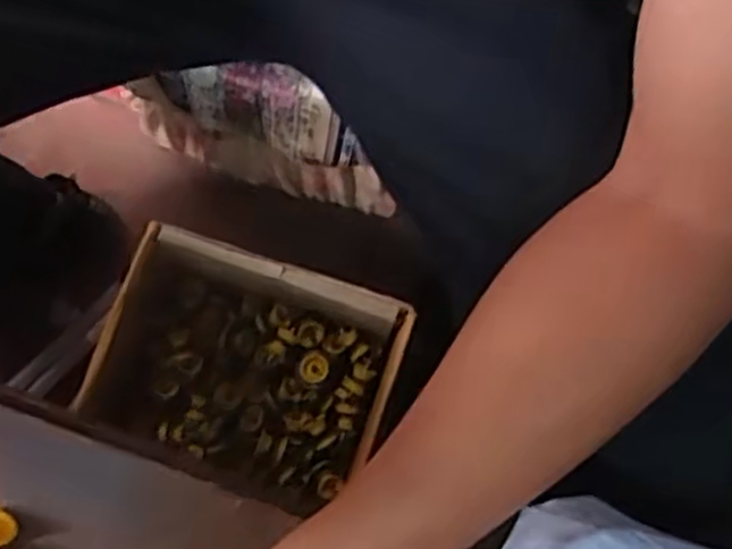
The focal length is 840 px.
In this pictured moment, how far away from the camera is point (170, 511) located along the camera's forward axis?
45.4cm

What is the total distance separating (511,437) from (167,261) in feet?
1.597

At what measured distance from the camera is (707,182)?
322mm

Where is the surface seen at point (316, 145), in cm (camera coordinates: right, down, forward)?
(-4.1, -10.5, 68.1)

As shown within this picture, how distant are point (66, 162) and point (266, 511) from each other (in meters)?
0.573

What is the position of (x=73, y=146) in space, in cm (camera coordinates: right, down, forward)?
(-31.4, -13.7, 88.7)

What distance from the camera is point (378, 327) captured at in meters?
0.736

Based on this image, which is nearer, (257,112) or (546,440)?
(546,440)

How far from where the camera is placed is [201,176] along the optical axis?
93.5 cm

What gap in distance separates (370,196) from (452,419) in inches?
20.03

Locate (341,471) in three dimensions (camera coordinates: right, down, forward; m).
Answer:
(-0.023, 0.179, 0.762)

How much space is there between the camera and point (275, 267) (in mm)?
692

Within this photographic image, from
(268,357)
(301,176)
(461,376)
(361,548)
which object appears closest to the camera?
(361,548)

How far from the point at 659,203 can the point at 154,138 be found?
2.129ft

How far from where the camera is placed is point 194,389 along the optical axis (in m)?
0.777

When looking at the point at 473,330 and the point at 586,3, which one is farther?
the point at 586,3

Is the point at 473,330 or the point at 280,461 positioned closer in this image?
the point at 473,330

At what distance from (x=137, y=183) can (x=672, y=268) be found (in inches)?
27.98

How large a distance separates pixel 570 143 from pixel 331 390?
40.9cm

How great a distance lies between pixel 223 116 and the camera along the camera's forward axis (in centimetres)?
66.2

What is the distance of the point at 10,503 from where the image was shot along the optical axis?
1.478 feet

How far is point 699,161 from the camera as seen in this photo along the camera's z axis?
1.054 feet

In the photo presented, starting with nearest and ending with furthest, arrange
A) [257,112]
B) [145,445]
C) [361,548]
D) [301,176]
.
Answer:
[361,548]
[145,445]
[257,112]
[301,176]
